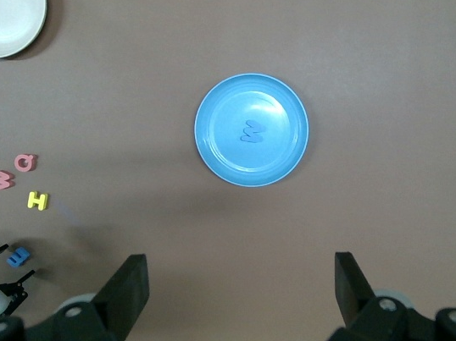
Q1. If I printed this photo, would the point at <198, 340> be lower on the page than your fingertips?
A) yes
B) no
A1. A) yes

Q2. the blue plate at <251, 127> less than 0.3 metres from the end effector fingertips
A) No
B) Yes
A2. A) No

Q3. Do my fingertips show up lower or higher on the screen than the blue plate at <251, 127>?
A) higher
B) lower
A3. B) lower

